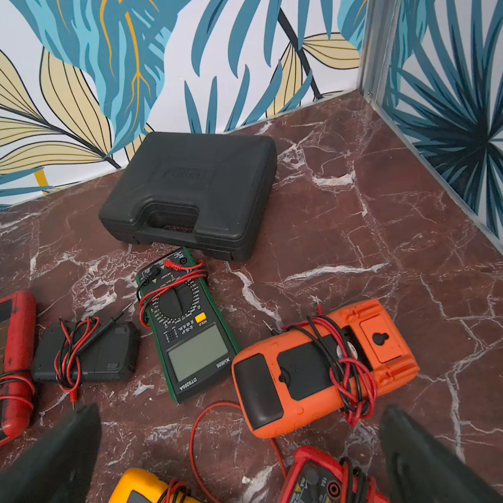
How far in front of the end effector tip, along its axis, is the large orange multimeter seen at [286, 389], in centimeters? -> about 12.6 cm
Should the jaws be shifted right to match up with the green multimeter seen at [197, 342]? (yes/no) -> no
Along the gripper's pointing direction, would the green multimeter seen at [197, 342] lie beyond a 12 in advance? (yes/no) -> no
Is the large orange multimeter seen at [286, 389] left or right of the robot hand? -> right
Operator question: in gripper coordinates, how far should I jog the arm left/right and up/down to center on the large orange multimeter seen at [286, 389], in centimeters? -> right by 4.6 cm and down by 13.6 cm
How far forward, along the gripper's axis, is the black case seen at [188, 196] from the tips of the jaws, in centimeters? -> about 33.4 cm
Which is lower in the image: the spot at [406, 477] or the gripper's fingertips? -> the spot at [406, 477]
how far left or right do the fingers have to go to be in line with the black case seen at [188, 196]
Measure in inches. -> left by 2.7 in
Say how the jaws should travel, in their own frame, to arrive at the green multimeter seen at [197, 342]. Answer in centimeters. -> left by 4.6 cm, down by 14.8 cm and forward by 19.5 cm
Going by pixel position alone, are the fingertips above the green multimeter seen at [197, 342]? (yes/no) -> no
